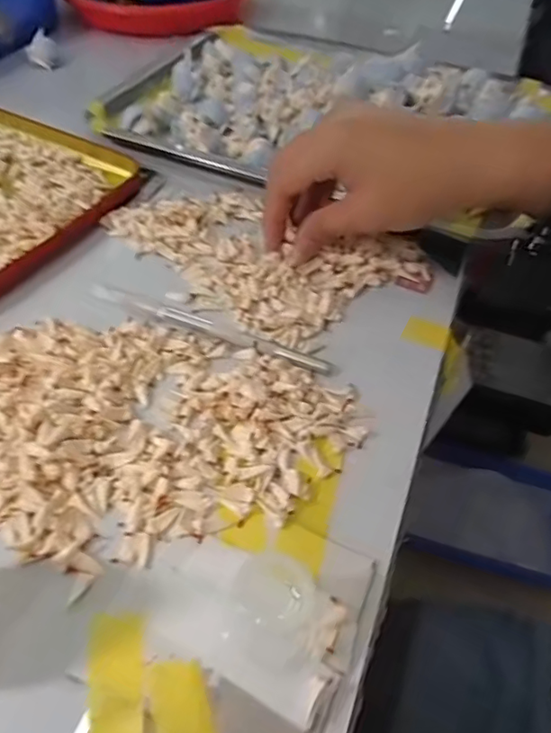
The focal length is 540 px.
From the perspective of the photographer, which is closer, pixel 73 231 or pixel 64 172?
pixel 73 231

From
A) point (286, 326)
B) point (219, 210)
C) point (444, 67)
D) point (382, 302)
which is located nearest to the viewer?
point (286, 326)

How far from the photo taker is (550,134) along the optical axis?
29.3 cm

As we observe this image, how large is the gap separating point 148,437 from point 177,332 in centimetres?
6.9

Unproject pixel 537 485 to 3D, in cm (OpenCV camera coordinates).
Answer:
(50.4, 24.2, 113.8)

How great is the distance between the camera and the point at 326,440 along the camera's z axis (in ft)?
0.887

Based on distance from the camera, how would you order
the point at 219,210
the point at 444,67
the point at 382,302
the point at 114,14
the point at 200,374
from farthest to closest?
the point at 114,14 → the point at 444,67 → the point at 219,210 → the point at 382,302 → the point at 200,374

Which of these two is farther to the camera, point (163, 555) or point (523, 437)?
point (523, 437)

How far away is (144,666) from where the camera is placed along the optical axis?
0.185 meters

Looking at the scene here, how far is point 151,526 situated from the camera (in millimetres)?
223

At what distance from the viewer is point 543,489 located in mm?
1136

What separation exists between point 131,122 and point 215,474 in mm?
314

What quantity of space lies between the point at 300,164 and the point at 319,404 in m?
0.131

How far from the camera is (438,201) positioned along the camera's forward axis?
305mm

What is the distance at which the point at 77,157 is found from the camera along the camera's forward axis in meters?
0.418

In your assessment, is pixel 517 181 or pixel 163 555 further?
pixel 517 181

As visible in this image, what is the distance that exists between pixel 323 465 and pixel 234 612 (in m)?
0.081

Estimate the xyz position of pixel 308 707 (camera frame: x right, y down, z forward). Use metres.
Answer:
(0.011, 0.121, 0.185)

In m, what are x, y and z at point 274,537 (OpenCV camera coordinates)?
(-0.002, 0.074, 0.228)

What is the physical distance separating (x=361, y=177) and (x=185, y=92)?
266mm

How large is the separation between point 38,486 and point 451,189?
0.249m

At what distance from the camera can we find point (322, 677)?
19.2cm

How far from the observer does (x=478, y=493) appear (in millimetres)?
1152
